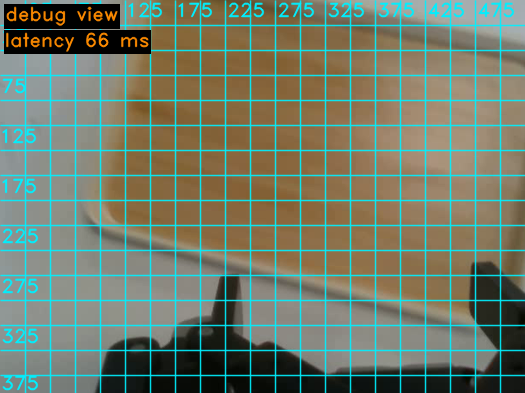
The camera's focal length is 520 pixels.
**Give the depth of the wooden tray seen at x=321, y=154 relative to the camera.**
I'd estimate 369 mm.

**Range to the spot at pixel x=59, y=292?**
I'd say 371 mm.

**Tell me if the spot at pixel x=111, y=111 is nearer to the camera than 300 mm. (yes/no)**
no

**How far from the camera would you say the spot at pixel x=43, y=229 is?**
It's about 377 mm away.

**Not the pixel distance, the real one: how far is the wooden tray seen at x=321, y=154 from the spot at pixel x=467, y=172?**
They're about 101 mm apart.

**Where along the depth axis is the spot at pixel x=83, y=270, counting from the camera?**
It's roughly 372 mm from the lens.

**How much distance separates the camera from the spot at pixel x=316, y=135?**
Around 371 mm.

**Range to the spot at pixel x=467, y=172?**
It's 360 mm away.

